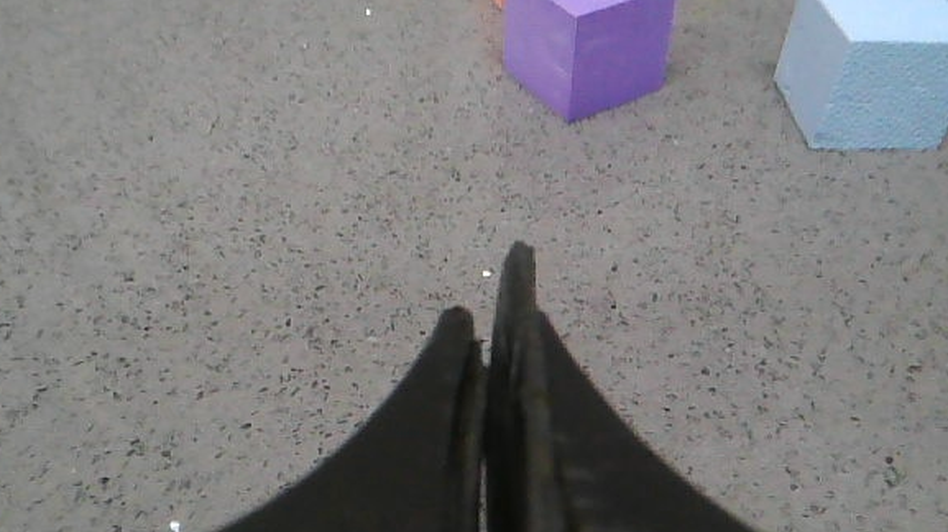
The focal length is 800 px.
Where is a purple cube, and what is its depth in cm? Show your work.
Pixel: (590, 30)
Endpoints: (505, 28), (671, 32)
Span in the image = sqrt((671 - 505)**2 + (32 - 28)**2) = 166 px
True span ~ 8.1 cm
Depth = focal length * true span / span in the image = 800 * 8.1 / 166 = 39.0 cm
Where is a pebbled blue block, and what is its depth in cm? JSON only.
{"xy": [879, 63], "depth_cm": 34.4}
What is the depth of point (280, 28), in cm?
45.5
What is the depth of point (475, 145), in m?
0.374
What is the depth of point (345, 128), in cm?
38.3
